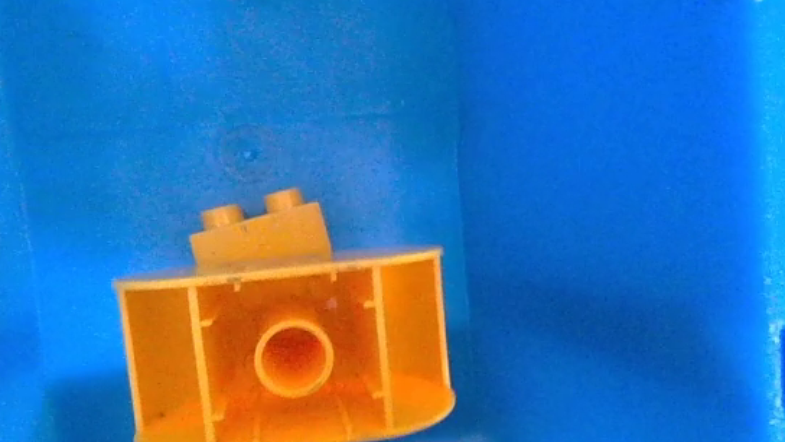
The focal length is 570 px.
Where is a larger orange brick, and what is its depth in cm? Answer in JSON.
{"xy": [286, 353], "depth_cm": 12.5}
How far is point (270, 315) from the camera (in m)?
0.121
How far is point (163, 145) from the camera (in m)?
0.160
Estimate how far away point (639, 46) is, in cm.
8.9
